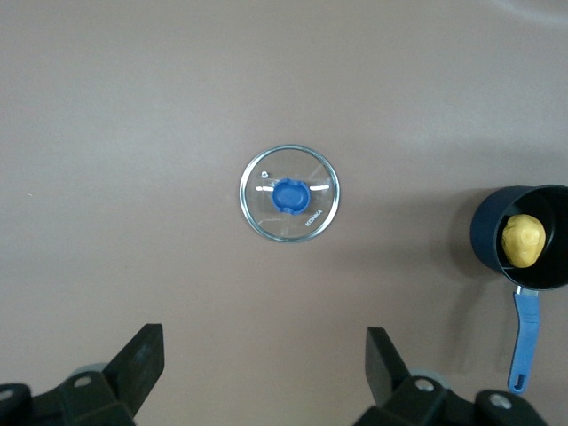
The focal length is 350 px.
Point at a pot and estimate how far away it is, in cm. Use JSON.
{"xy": [483, 233], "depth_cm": 57.2}
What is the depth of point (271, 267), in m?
0.623
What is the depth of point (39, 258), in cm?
61.5
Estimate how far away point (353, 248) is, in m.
0.621
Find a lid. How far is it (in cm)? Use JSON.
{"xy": [288, 193], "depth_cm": 54.1}
